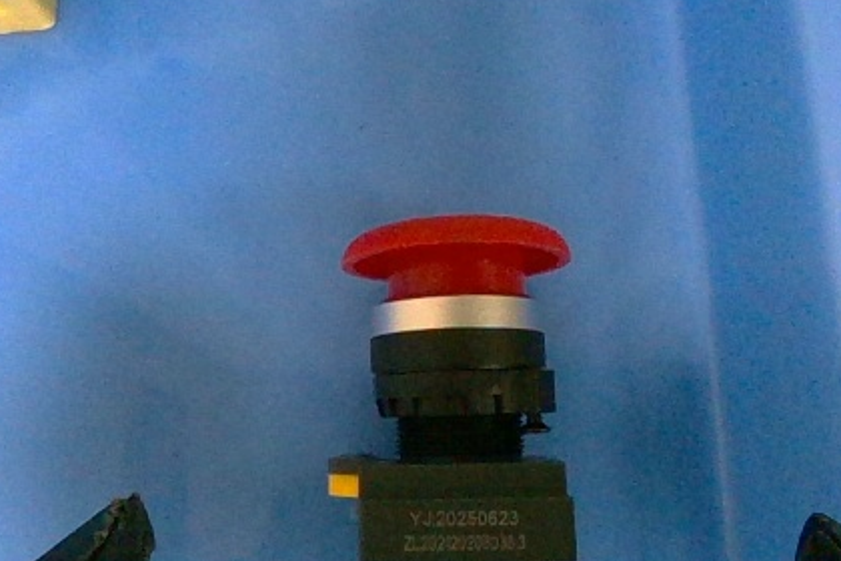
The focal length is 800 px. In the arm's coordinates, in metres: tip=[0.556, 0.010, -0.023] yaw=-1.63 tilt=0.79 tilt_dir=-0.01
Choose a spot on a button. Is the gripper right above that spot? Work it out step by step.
Button: pixel (453, 509)
Where the gripper would land: (451, 513)
Error right in the image ≈ 0.000 m
Error up in the image ≈ 0.000 m
Image right, in the arm's axes = (cos(yaw), sin(yaw)) = (cos(-1.63), sin(-1.63)) = (-0.059, -0.998)
Image up, in the arm's axes = (-sin(yaw), cos(yaw)) = (0.998, -0.059)
Move = error right · image right + error up · image up = 0.000 · (-0.059, -0.998) + 0.000 · (0.998, -0.059) = (0.000, 0.000) m
Target = tip + move = (0.556, 0.010) + (0.000, 0.000) = (0.556, 0.010) m
Length of the move = √(0.000² + 0.000²) = 0.000 m
Lined up (within 0.02 m)? 0.000 < 0.02, so yes
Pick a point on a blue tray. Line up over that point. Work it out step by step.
Blue tray: pixel (151, 349)
Where the gripper would land: (451, 513)
Error right in the image ≈ -0.057 m
Error up in the image ≈ 0.032 m
Image right, in the arm's axes = (cos(yaw), sin(yaw)) = (cos(-1.63), sin(-1.63)) = (-0.059, -0.998)
Image up, in the arm's axes = (-sin(yaw), cos(yaw)) = (0.998, -0.059)
Move = error right · image right + error up · image up = -0.057 · (-0.059, -0.998) + 0.032 · (0.998, -0.059) = (0.035, 0.055) m
Target = tip + move = (0.556, 0.010) + (0.035, 0.055) = (0.591, 0.065) m
Length of the move = √(0.035² + 0.055²) = 0.065 m
Lined up already (within 0.02 m)? 0.065 ≥ 0.02, so no
